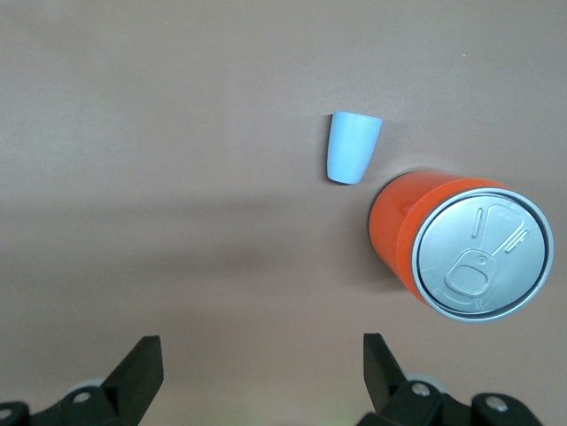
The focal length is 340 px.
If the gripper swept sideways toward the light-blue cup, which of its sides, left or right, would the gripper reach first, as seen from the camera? left
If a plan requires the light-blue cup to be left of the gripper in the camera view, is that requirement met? no
